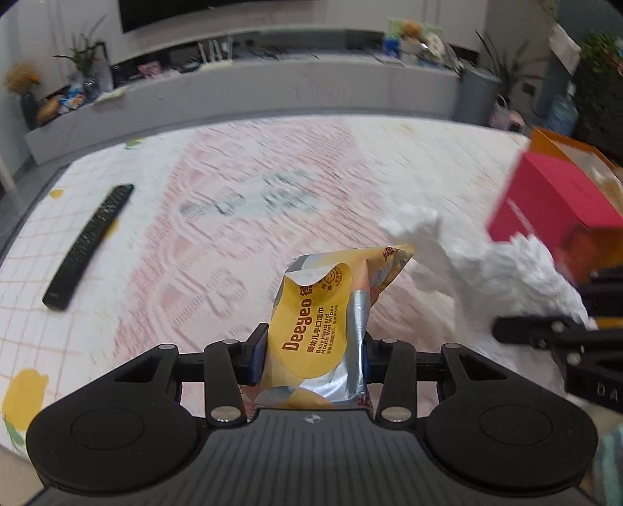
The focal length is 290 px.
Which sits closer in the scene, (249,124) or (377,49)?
(249,124)

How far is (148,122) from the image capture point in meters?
1.436

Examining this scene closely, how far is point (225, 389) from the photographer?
6.7 centimetres

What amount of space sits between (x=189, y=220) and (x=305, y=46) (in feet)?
5.644

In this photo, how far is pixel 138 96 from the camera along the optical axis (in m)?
1.295

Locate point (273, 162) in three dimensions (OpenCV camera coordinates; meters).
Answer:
(-0.054, -0.140, 0.397)

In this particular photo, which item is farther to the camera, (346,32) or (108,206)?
(346,32)

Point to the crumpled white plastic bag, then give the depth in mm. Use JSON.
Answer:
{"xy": [502, 273], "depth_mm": 141}

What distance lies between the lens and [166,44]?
1266 millimetres

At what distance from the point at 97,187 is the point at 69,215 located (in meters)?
0.072

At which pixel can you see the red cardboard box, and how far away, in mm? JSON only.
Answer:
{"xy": [553, 210], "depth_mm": 201}

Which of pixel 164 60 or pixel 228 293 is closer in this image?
pixel 228 293

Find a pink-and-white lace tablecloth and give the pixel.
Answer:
(241,187)

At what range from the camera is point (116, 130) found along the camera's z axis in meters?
1.419

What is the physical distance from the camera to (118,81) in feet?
4.554

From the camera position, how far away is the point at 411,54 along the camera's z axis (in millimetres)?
1369

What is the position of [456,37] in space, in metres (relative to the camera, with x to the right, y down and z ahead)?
(0.968, -1.498, 1.338)

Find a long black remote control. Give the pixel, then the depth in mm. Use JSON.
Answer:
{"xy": [88, 247], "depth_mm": 284}

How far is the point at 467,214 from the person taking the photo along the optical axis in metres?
0.336

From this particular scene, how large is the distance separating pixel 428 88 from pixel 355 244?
167.3 centimetres

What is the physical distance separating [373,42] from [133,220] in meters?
1.862
